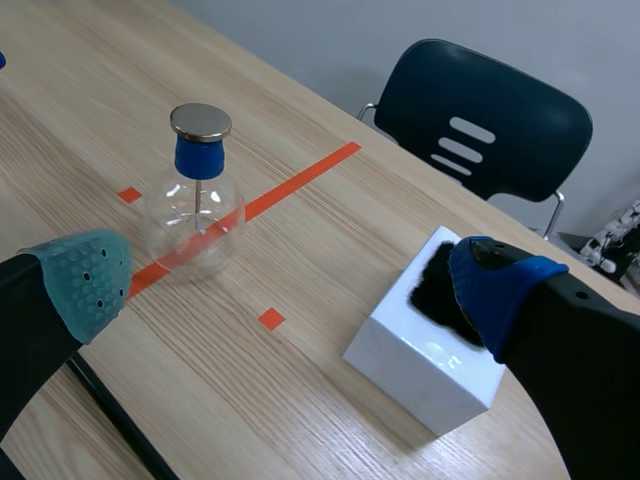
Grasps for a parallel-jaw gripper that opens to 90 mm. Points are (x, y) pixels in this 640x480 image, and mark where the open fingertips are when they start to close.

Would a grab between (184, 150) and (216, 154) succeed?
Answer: No

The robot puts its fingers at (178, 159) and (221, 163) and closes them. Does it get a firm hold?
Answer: No

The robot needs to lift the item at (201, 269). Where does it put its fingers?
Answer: [[156, 157], [242, 164]]

